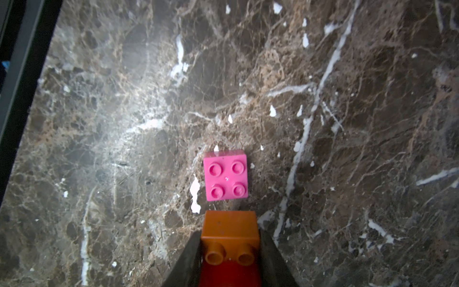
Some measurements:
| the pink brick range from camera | 12.5 centimetres |
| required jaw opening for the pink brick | 3.3 centimetres |
